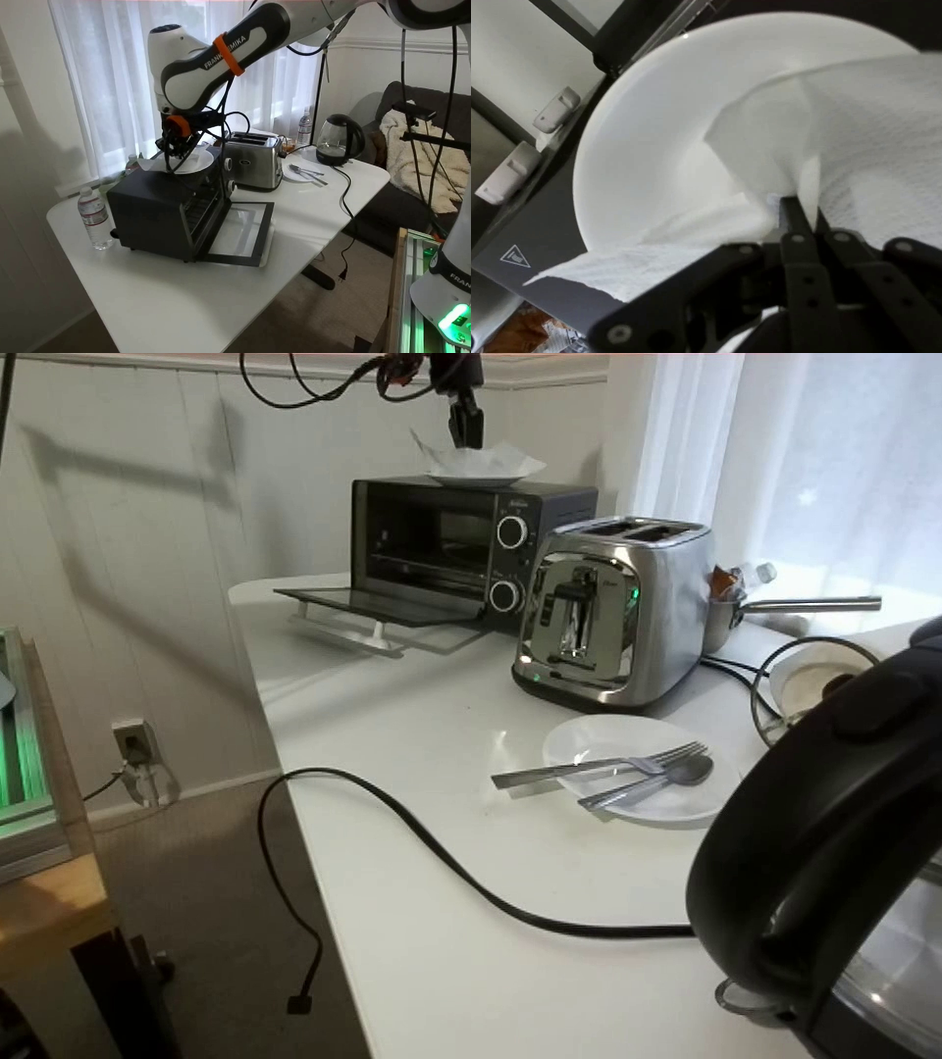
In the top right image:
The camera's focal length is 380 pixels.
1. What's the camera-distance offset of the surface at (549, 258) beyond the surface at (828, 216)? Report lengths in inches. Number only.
1.7
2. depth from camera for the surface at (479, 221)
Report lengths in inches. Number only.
12.6
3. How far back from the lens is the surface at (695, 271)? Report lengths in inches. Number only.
4.3
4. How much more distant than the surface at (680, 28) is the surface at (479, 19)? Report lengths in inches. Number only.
3.5
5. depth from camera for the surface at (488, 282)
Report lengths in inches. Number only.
12.2
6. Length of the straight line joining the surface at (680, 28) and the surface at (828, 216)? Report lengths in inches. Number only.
6.7
